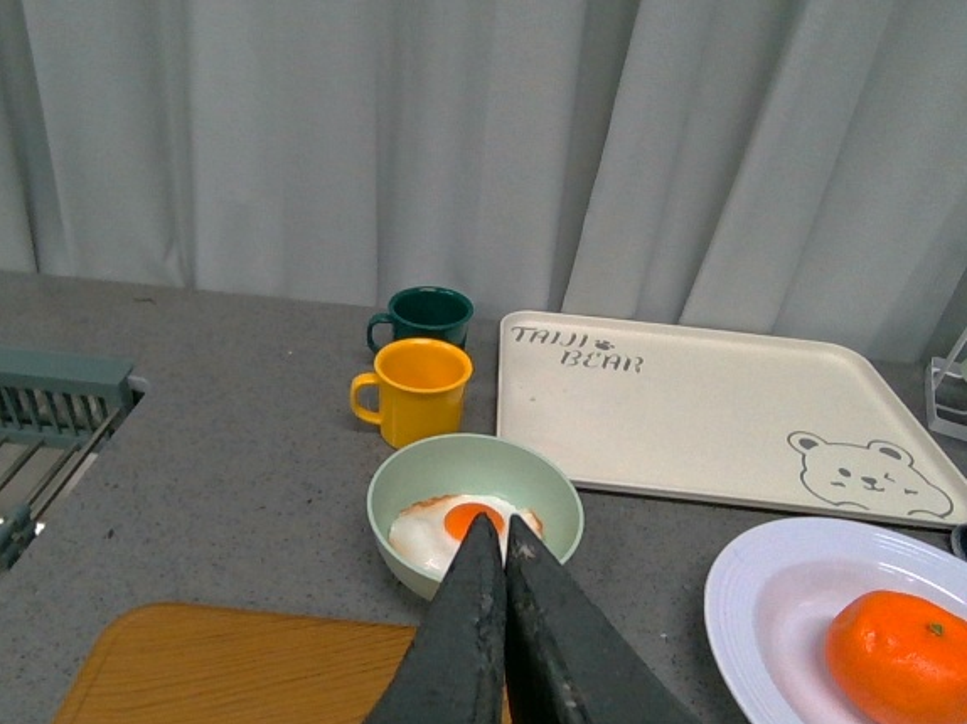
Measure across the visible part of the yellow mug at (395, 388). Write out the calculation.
True size ≈ 8.7 cm
Endpoints: (354, 378), (462, 404)
Size in the image = √((462 − 354)² + (404 − 378)²) = 111 px
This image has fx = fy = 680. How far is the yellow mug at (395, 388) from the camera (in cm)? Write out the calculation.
Distance from the camera = focal length × true size ÷ size in the image = 680 × 8.7 ÷ 111 = 53.3 cm
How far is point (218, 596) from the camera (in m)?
0.421
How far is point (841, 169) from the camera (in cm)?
62.0
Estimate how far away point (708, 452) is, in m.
0.570
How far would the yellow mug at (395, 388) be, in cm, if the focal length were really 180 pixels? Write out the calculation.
Distance from the camera = focal length × true size ÷ size in the image = 180 × 8.7 ÷ 111 = 14.1 cm
